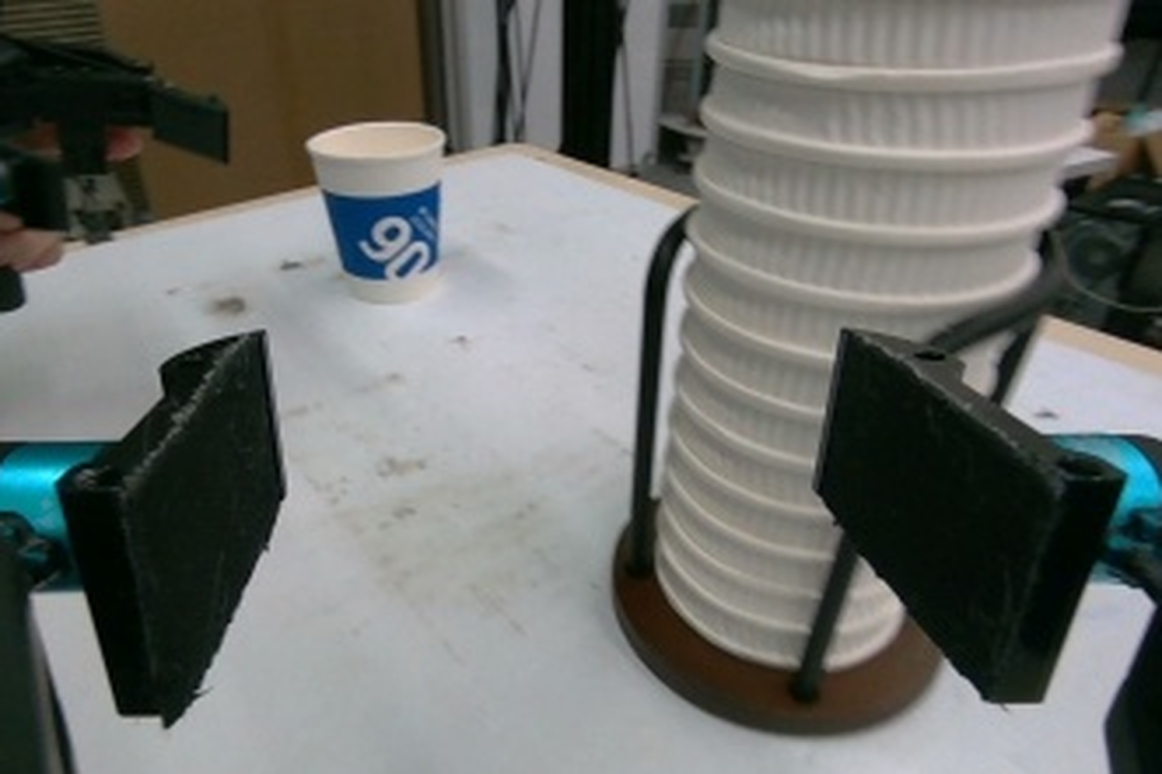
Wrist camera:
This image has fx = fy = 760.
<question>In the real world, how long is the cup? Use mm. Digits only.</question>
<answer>113</answer>
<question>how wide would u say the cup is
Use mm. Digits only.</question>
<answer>63</answer>
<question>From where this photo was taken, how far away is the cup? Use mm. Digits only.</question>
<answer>442</answer>
